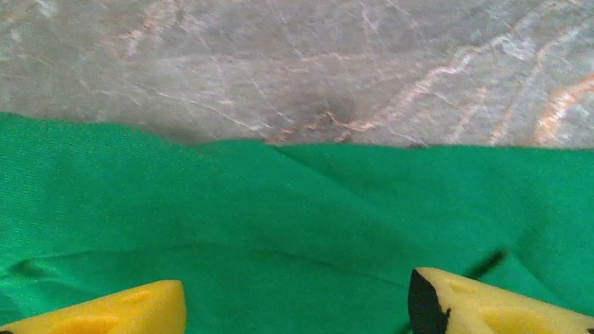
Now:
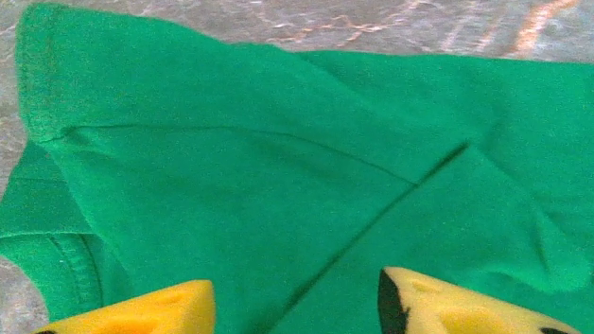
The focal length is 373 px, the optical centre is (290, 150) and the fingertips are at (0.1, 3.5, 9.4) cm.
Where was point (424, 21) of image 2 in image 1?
[424, 114]
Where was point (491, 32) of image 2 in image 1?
[504, 124]
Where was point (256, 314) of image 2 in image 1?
out of view
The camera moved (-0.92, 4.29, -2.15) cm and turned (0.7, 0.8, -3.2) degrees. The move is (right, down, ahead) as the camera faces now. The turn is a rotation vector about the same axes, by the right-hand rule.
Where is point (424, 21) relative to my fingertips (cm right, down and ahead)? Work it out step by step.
Same point in image 1: (424, 114)
Lens distortion: small
Corrected for the turn = (424, 114) rotated by (-0.7, -0.8, 3.2) degrees = (420, 126)
Disparity in y = 126 - 21 = 105 px
Pixels from centre = 126 - 150 = -24 px
Depth = (focal length · move down - pixels from centre · move ahead) / disparity = (373 · 4.29 - (-24) · (-2.15)) / 105 = (1600.17 - 51.6) / 105 = 1548.57 / 105 = 14.7 cm
Right of the camera = (x - centre x) · depth / focal length = (424 - 290) · 14.7 / 373 = 5.3 cm
Down from the camera = (y - centre y) · depth / focal length = (21 - 150) · 14.7 / 373 = -5.1 cm
Offset = (right, down, depth) - fingertips = (5.3, -5.1, 14.7) - (0.1, 3.5, 9.4) = (5.2, -8.6, 5.3) cm
Between the fingers? no
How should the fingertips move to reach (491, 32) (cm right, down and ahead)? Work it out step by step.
Same point in image 1: (504, 124)
Lens distortion: small
Corrected for the turn = (504, 124) rotated by (-0.7, -0.8, 3.2) degrees = (498, 140)
Disparity in y = 140 - 32 = 108 px
Pixels from centre = 140 - 150 = -10 px
Depth = (focal length · move down - pixels from centre · move ahead) / disparity = (373 · 4.29 - (-10) · (-2.15)) / 108 = (1600.17 - 21.5) / 108 = 1578.67 / 108 = 14.6 cm
Right of the camera = (x - centre x) · depth / focal length = (491 - 290) · 14.6 / 373 = 7.9 cm
Down from the camera = (y - centre y) · depth / focal length = (32 - 150) · 14.6 / 373 = -4.6 cm
Offset = (right, down, depth) - fingertips = (7.9, -4.6, 14.6) - (0.1, 3.5, 9.4) = (7.8, -8.1, 5.2) cm
Between the fingers? no
